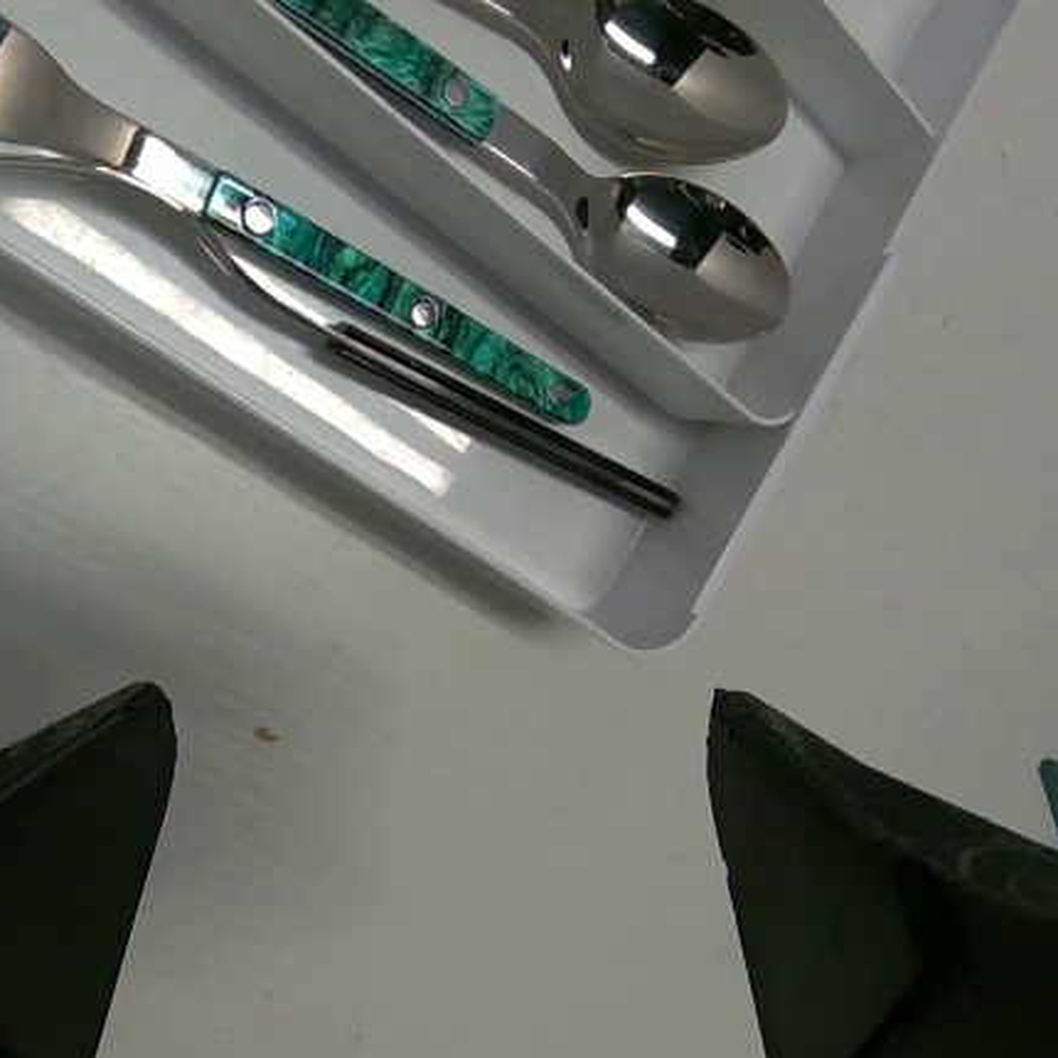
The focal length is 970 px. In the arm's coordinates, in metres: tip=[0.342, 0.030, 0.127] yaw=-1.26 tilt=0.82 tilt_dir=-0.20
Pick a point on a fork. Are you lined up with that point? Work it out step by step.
Fork: at (389, 298)
Going straight down, the gripper lands at: (246, 589)
Offset right in the picture ≈ 0.035 m
Offset up in the picture ≈ 0.072 m
Picture right, in the arm's axes = (cos(yaw), sin(yaw)) = (cos(-1.26), sin(-1.26)) = (0.306, -0.952)
Picture up, in the arm's axes = (-sin(yaw), cos(yaw)) = (0.952, 0.306)
Move = offset right × picture right + offset up × picture up = 0.035 × (0.306, -0.952) + 0.072 × (0.952, 0.306) = (0.079, -0.011) m
Goal = tip + move = (0.342, 0.030) + (0.079, -0.011) = (0.421, 0.019) m
Distance to move = √(0.079² + (-0.011)²) = 0.080 m
Lined up (within 0.02 m)? 0.080 ≥ 0.02, so no
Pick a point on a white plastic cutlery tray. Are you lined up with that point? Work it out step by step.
White plastic cutlery tray: at (675, 591)
Going straight down, the gripper lands at: (246, 589)
Offset right in the picture ≈ 0.113 m
Offset up in the picture ≈ -0.006 m
Picture right, in the arm's axes = (cos(yaw), sin(yaw)) = (cos(-1.26), sin(-1.26)) = (0.306, -0.952)
Picture up, in the arm's axes = (-sin(yaw), cos(yaw)) = (0.952, 0.306)
Move = offset right × picture right + offset up × picture up = 0.113 × (0.306, -0.952) + (-0.006) × (0.952, 0.306) = (0.029, -0.109) m
Goal = tip + move = (0.342, 0.030) + (0.029, -0.109) = (0.371, -0.079) m
Distance to move = √(0.029² + (-0.109)²) = 0.113 m
Lined up (within 0.02 m)? 0.113 ≥ 0.02, so no
